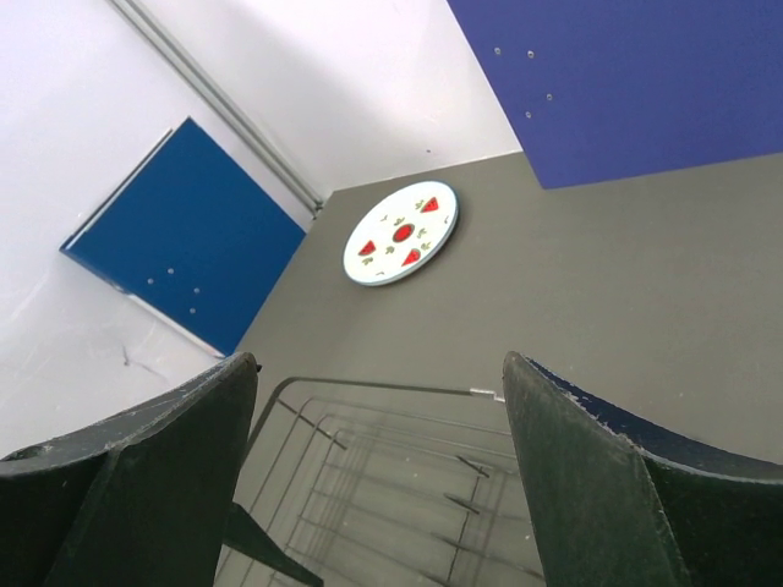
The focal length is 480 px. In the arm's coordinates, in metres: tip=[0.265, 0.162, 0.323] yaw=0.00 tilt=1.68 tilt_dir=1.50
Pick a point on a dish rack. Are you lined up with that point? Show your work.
Dish rack: pixel (389, 486)
Spot straight below the gripper: below the picture
Gap right in the picture ≈ -0.193 m
Gap up in the picture ≈ 0.137 m
Picture right, in the arm's axes = (cos(yaw), sin(yaw)) = (cos(0.00), sin(0.00)) = (1.000, 0.000)
Picture up, in the arm's axes = (-sin(yaw), cos(yaw)) = (0.000, 1.000)
Move = gap right × picture right + gap up × picture up = -0.193 × (1.000, 0.000) + 0.137 × (0.000, 1.000) = (-0.193, 0.137) m
Target = tip + move = (0.265, 0.162) + (-0.193, 0.137) = (0.072, 0.299) m
Length of the move = √((-0.193)² + 0.137²) = 0.237 m
Lined up (within 0.02 m)? 0.237 ≥ 0.02, so no
